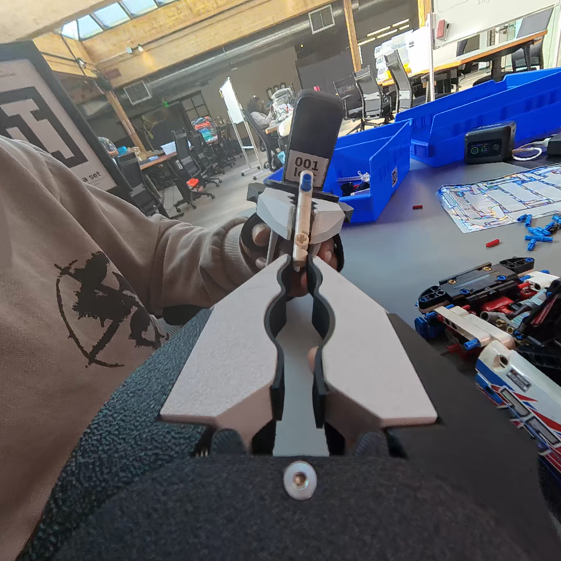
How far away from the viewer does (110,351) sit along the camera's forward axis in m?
0.272

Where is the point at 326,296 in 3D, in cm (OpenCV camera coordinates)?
(1.7, 0.6, 10.2)

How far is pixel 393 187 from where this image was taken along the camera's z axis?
53.3 cm

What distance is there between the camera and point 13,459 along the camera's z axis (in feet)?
0.602

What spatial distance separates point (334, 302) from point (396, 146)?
524 mm

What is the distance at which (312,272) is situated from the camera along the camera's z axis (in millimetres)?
121

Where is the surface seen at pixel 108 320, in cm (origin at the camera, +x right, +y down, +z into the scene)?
(-16.4, 3.9, 28.8)

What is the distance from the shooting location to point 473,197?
1.360 ft

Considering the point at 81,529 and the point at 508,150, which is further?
the point at 508,150

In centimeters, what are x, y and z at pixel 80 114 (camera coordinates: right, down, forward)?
(-44.3, -37.3, 67.4)

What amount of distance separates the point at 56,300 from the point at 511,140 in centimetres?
69.3

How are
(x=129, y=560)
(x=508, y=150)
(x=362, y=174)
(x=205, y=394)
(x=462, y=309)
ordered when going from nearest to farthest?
(x=129, y=560) → (x=205, y=394) → (x=462, y=309) → (x=508, y=150) → (x=362, y=174)

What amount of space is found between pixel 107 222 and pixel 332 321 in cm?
35.5

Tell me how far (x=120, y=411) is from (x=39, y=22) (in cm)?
637.1

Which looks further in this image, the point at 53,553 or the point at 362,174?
the point at 362,174

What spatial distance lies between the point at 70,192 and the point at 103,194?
0.167 ft

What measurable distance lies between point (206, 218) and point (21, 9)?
3805 mm

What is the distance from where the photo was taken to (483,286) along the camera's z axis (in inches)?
8.47

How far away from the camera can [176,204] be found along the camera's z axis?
475.5 cm

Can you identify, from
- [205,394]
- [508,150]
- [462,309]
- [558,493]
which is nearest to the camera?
[205,394]

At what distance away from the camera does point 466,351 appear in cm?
19.9

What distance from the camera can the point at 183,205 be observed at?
4941mm

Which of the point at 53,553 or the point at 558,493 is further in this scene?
the point at 558,493
